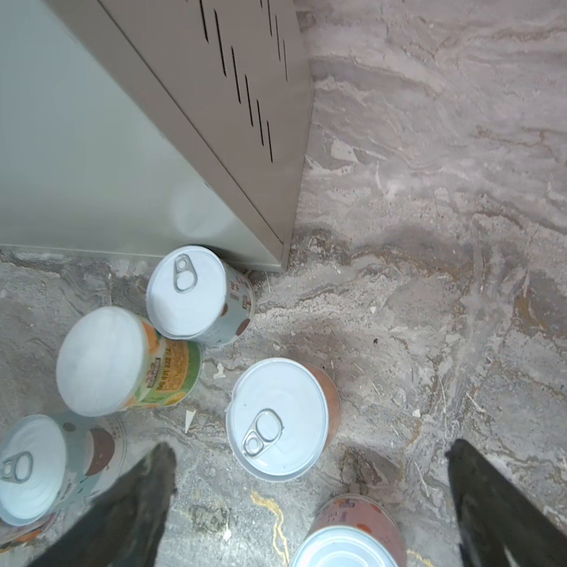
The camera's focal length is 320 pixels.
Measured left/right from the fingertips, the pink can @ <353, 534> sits 29 mm right.
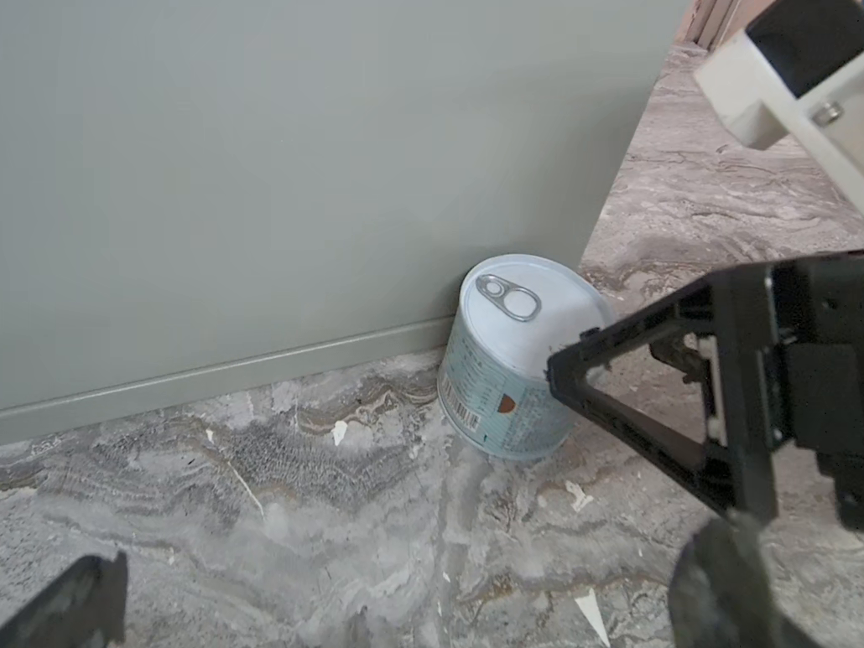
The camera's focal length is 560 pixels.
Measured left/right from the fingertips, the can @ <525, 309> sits 68 mm right.
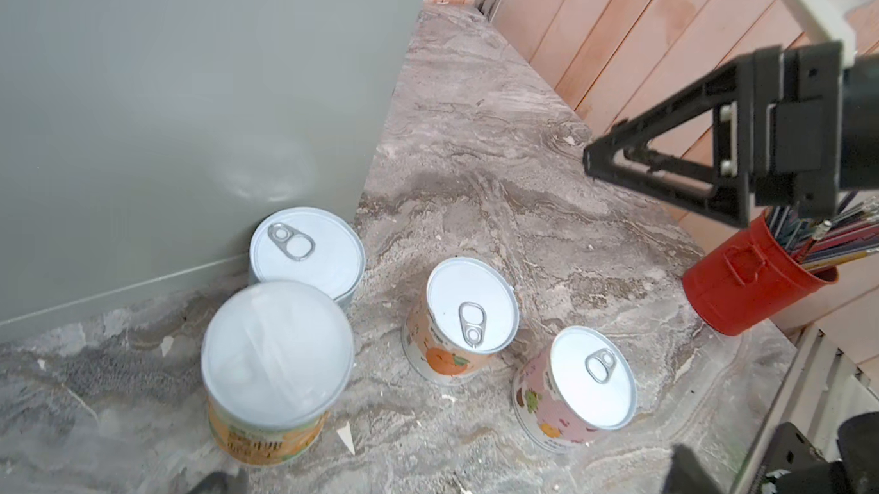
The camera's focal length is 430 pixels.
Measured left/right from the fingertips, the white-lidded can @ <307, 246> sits 93 mm left.
